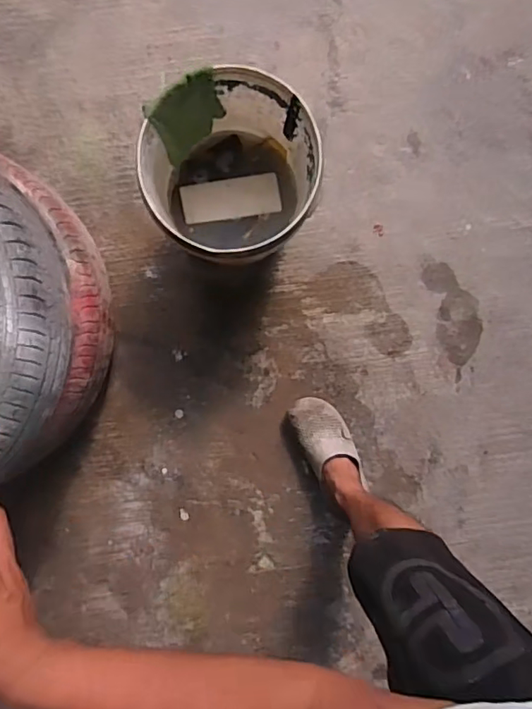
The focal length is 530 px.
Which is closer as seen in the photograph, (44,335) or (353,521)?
(44,335)

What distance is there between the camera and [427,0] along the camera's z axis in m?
1.175

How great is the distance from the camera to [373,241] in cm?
117.3

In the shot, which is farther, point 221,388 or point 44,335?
point 221,388

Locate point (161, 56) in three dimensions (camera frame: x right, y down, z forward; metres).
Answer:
(-0.223, -0.639, 1.145)

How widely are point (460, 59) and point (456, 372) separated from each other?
69.0 cm

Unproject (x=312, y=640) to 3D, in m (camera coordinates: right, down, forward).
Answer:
(0.100, 0.621, 1.159)

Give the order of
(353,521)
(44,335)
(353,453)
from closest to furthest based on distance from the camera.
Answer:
(44,335) < (353,521) < (353,453)

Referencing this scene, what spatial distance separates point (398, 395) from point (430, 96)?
2.190 feet

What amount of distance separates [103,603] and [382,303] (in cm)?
89.3

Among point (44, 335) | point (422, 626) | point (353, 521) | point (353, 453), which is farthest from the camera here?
point (353, 453)

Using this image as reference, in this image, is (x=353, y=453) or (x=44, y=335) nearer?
(x=44, y=335)

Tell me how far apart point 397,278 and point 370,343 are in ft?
0.515

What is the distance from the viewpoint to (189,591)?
116.0 centimetres

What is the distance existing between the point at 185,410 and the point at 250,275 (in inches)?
12.86

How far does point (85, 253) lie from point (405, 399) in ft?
2.408

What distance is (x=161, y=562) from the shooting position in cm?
115.9

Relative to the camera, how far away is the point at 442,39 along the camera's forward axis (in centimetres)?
116.9

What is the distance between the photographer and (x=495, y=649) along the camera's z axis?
53.6 cm

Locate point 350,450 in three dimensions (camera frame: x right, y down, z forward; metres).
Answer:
(0.179, 0.204, 1.133)

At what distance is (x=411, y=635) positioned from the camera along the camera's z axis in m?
0.599

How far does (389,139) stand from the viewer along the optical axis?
1170 mm

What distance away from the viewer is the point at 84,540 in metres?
1.150
